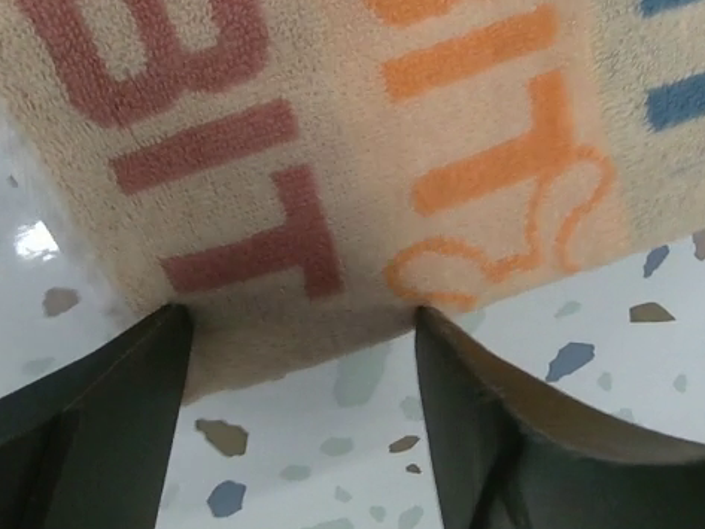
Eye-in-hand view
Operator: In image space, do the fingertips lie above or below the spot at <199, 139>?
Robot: below
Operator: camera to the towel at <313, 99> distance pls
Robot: 13.2 cm
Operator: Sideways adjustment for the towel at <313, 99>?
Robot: right by 0.4 cm
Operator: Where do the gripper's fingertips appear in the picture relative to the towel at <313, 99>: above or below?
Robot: below
